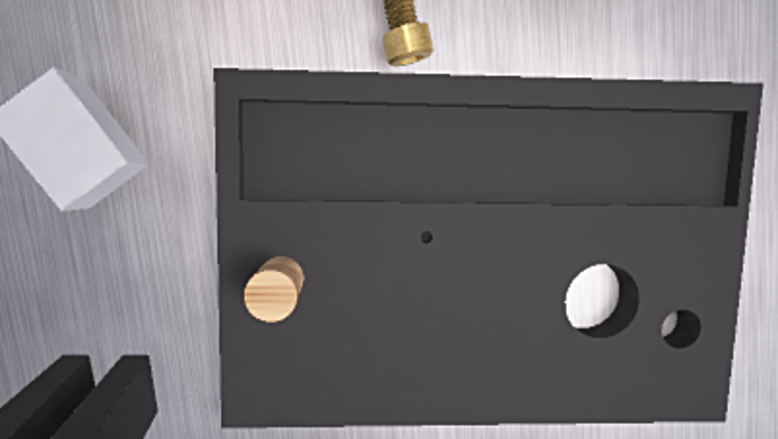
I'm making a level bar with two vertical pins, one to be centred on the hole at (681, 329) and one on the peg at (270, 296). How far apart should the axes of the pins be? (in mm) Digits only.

169

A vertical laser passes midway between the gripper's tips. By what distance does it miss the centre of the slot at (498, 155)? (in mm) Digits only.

127

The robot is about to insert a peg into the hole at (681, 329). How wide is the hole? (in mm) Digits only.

17

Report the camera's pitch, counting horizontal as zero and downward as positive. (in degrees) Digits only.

82

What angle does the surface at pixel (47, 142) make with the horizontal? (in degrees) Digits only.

0

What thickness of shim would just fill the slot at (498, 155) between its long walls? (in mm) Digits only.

38

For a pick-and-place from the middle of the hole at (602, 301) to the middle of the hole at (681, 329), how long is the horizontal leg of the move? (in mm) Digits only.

37

